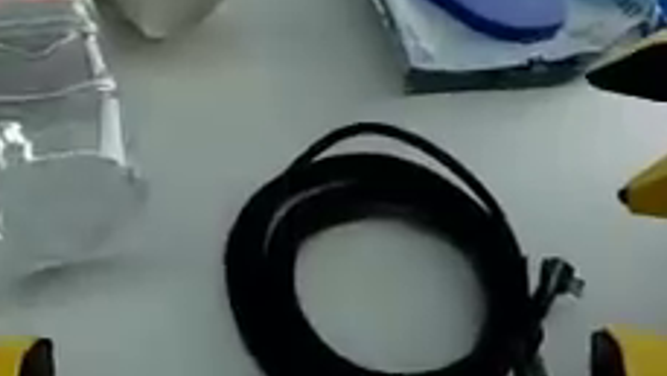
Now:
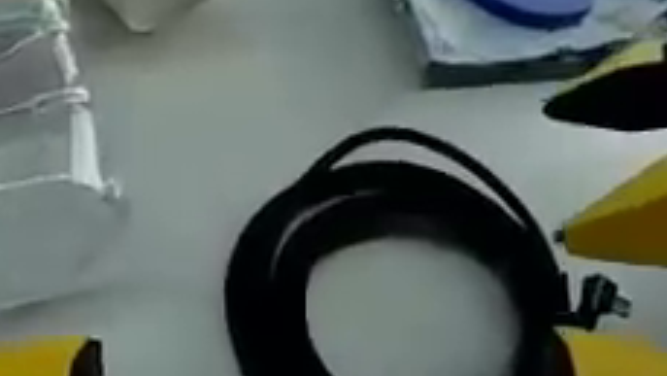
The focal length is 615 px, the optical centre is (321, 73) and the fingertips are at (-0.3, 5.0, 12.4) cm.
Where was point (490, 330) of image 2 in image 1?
[462, 303]
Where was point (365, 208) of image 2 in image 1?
[348, 195]
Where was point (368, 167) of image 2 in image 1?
[351, 158]
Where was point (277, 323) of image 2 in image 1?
[270, 293]
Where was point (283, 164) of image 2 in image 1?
[274, 158]
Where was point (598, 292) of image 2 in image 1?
[556, 275]
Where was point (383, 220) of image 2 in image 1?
[363, 205]
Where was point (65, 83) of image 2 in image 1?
[95, 75]
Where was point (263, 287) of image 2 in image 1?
[257, 261]
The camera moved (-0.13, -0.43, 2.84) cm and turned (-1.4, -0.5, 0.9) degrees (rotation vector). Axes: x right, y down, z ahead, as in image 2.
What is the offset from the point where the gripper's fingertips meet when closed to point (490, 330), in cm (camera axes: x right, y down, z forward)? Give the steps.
Same point in image 1: (462, 303)
Lens distortion: too large to triangulate
Depth ≈ 17.9 cm
Right of the camera ≈ 5.4 cm
Down from the camera ≈ 8.2 cm
Offset = (right, down, depth) - fingertips = (5.4, 8.2, 17.9) - (-0.3, 5.0, 12.4) = (5.7, 3.2, 5.5) cm
If I closed now, would that point be between the fingertips? no
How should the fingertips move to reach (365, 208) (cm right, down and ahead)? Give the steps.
Same point in image 1: (348, 195)
Lens distortion: small
With the camera's turn undone = (348, 195) rotated by (1.4, 0.5, -0.9) degrees = (355, 179)
Parallax in y = 179 - 208 = -29 px
Pixels from centre = 179 - 73 = 106 px
Depth = (focal length * move down - pixels from centre * move ahead) / parallax = (615 * (-0.43) - 106 * 2.84) / (-29) = (-264.45 - 301.04) / (-29) = -565.49 / (-29) = 19.5 cm
Right of the camera = (x - centre x) * depth / focal length = (365 - 321) * 19.5 / 615 = 1.4 cm
Down from the camera = (y - centre y) * depth / focal length = (208 - 73) * 19.5 / 615 = 4.3 cm
Offset = (right, down, depth) - fingertips = (1.4, 4.3, 19.5) - (-0.3, 5.0, 12.4) = (1.7, -0.7, 7.1) cm
If I closed now, would that point be between the fingertips? no
